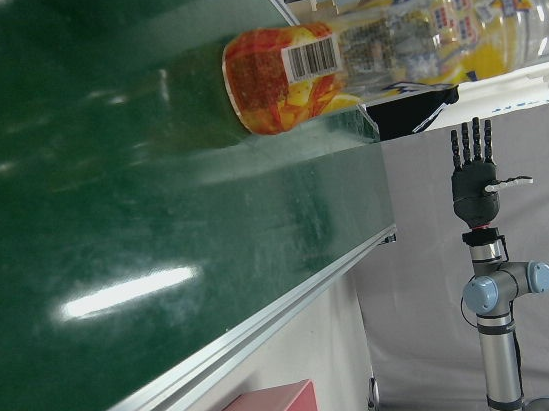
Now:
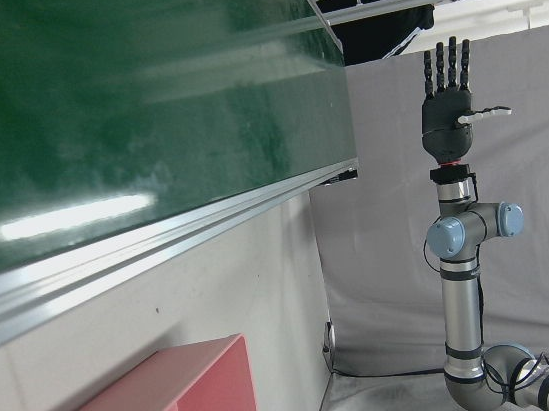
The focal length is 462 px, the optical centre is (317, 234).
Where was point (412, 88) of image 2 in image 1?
[442, 159]
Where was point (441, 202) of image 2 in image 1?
[474, 262]
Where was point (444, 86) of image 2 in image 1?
[470, 160]
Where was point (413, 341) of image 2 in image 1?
[455, 396]
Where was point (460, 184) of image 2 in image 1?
[491, 246]
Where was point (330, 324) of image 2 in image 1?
[374, 380]
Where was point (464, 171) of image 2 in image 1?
[494, 234]
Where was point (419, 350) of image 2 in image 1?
[462, 405]
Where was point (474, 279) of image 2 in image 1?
[510, 333]
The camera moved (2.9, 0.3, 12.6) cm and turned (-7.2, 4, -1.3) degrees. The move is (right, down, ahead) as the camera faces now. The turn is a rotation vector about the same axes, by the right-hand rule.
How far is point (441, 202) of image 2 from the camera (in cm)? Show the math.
Same point in image 1: (474, 262)
Lens distortion: small
With the camera's turn undone = (474, 262) rotated by (7.2, -4, 1.3) degrees = (439, 207)
Disparity in y = 207 − 202 = 5 px, too small to triangulate
Depth by eye ≈ 107.4 cm
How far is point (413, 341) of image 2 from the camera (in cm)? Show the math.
Same point in image 1: (455, 396)
Lens distortion: small
With the camera's turn undone = (455, 396) rotated by (7.2, -4, 1.3) degrees = (414, 334)
Disparity in y = 334 − 341 = -7 px, too small to triangulate
Depth by eye ≈ 148.6 cm
